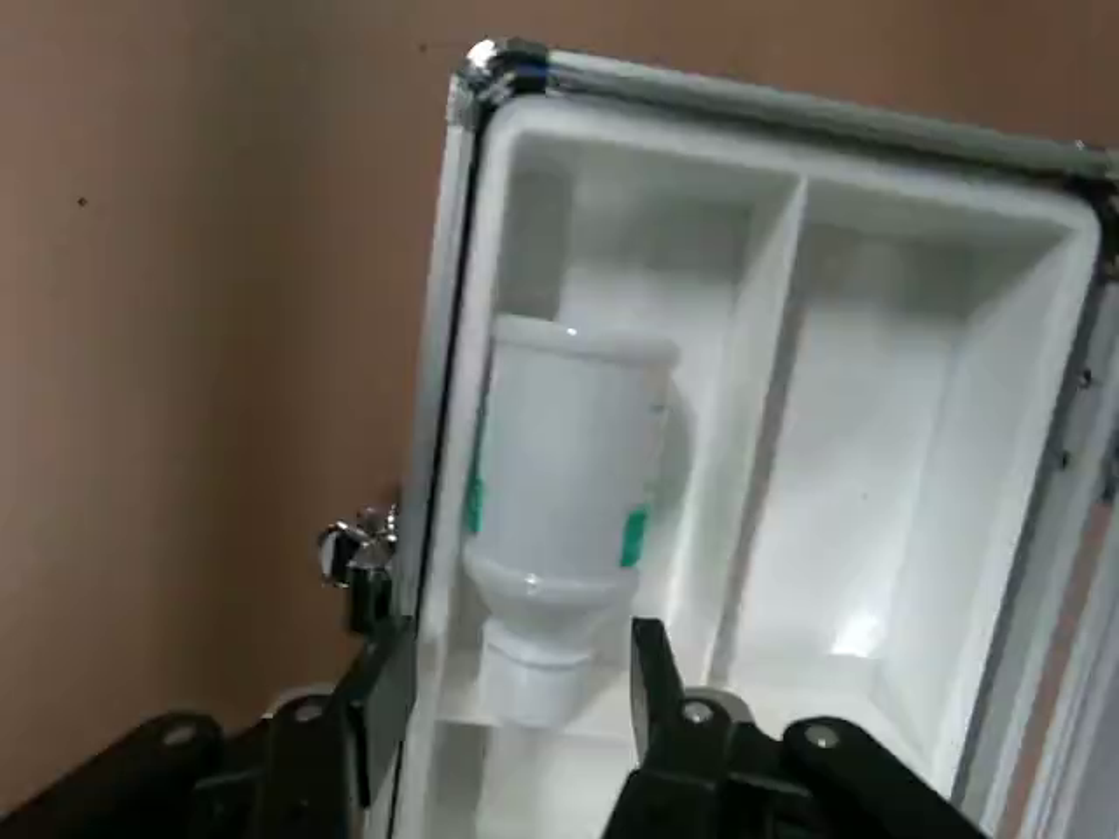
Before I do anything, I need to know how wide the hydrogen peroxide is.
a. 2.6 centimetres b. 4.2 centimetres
b

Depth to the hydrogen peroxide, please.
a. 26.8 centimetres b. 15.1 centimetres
b

